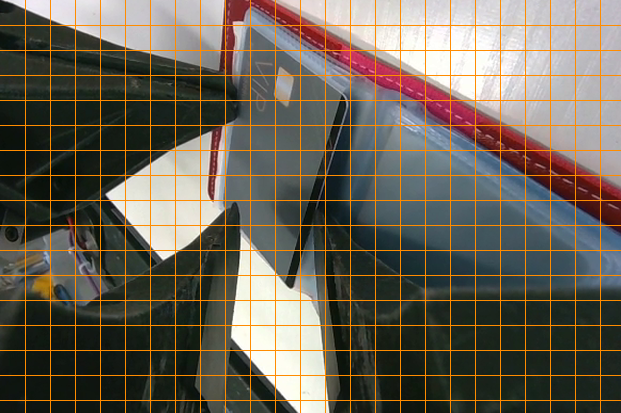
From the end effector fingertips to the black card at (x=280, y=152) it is 2.4 cm.
